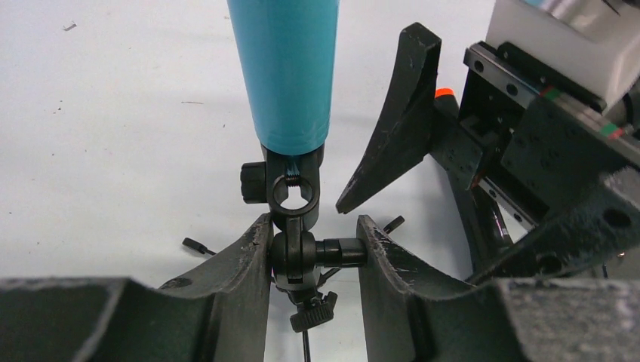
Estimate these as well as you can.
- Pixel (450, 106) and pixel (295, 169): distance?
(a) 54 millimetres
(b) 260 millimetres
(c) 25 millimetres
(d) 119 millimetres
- d
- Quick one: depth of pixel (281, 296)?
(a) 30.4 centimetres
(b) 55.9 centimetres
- a
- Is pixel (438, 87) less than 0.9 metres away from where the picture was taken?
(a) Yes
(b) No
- a
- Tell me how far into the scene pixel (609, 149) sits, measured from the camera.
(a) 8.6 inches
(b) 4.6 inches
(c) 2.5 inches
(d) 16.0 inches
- b
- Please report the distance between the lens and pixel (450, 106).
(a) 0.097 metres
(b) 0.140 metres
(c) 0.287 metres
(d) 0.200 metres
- d
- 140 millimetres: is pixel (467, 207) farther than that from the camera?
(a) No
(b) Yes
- b
